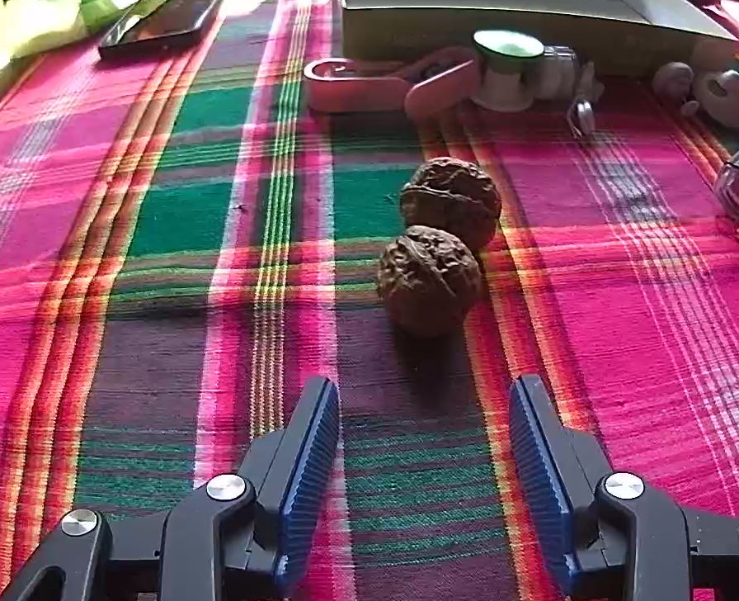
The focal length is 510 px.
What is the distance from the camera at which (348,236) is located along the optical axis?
16.9 cm

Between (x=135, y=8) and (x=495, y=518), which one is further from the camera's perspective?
(x=135, y=8)

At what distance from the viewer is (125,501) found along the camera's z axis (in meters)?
0.115

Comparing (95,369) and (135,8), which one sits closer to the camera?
(95,369)

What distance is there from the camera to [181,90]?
238 mm

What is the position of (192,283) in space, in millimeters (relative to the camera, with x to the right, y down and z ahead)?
(-57, -5, 155)

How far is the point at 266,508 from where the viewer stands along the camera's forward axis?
0.077 metres

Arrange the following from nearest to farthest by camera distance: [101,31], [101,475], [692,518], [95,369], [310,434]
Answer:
[692,518], [310,434], [101,475], [95,369], [101,31]

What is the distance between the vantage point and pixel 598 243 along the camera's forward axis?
0.535 ft

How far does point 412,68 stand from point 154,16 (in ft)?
0.771

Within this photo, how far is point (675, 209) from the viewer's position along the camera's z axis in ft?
0.574

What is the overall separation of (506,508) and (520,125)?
0.164m

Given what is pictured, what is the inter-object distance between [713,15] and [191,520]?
1.802ft

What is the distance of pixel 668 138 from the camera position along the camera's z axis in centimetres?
20.7

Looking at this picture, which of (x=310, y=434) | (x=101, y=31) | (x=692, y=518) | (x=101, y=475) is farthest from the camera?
(x=101, y=31)

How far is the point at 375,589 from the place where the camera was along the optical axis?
0.102m

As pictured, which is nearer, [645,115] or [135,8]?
[645,115]

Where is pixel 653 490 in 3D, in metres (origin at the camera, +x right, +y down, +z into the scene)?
(0.046, 0.033, 0.071)

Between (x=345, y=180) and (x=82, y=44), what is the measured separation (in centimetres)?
27.3

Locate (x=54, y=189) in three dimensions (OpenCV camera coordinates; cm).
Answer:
(-14.3, -4.6, 19.3)

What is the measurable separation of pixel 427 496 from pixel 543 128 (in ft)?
0.550

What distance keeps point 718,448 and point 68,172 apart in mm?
271

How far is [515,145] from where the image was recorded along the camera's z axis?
0.199 metres
